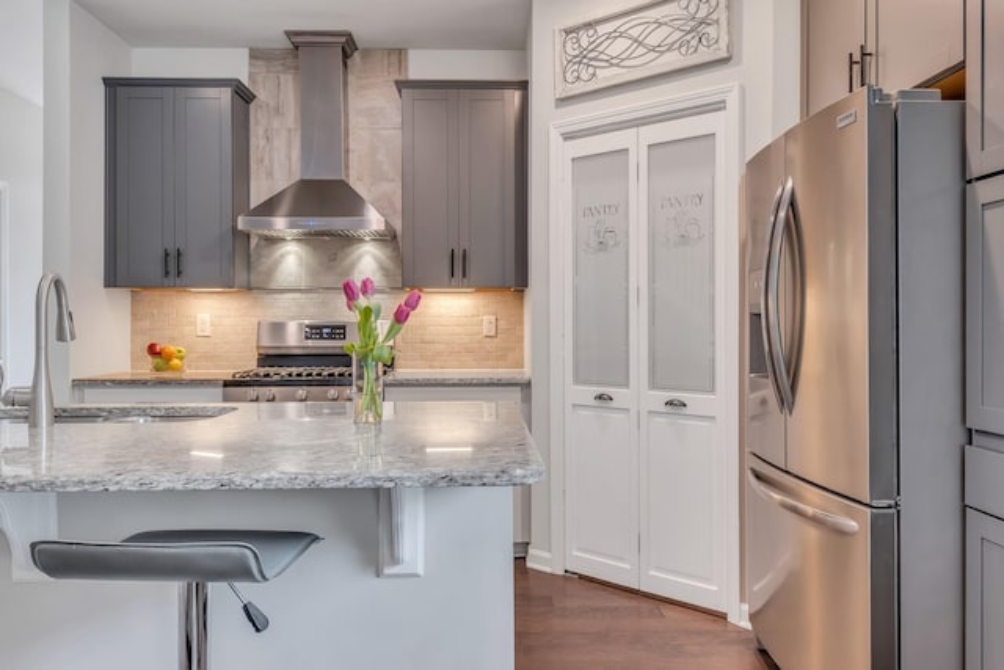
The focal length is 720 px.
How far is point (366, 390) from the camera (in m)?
1.851
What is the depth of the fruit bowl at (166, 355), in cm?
405.1
